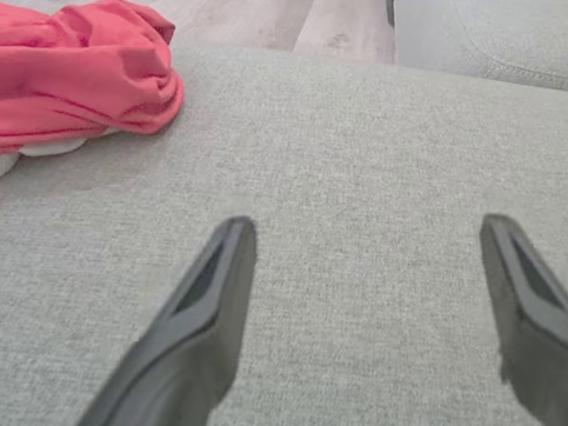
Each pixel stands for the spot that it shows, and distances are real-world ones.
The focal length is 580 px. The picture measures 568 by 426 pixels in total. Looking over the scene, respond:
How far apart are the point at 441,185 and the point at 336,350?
0.117m

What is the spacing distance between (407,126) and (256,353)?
0.185 m

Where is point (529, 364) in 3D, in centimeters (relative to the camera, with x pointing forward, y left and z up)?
(7.9, -3.5, -2.2)

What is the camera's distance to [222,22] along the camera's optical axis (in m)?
1.629

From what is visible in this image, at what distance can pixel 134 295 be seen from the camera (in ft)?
0.701

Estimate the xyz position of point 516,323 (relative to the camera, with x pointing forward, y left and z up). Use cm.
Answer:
(8.1, -3.4, -1.6)

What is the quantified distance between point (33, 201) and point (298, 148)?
12.3cm

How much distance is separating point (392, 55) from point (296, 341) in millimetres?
1454

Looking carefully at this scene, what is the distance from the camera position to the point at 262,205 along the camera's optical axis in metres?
0.258

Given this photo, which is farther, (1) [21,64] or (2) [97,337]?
(1) [21,64]

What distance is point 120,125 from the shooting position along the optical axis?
0.280 metres

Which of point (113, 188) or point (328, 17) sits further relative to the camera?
point (328, 17)

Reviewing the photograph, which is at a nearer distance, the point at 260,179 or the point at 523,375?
the point at 523,375

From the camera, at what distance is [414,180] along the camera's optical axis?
281mm

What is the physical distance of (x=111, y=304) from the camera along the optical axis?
210mm

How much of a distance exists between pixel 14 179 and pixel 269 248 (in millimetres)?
119

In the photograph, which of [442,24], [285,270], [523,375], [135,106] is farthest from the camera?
[442,24]

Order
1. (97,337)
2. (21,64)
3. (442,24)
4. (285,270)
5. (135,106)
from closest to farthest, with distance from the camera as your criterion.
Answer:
(97,337), (285,270), (21,64), (135,106), (442,24)

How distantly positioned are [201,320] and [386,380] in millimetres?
123

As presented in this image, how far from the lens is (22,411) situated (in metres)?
0.179

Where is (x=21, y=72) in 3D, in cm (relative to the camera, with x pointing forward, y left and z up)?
(25.6, 10.9, 6.0)

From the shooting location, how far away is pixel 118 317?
206 millimetres

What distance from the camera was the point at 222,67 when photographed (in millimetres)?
394
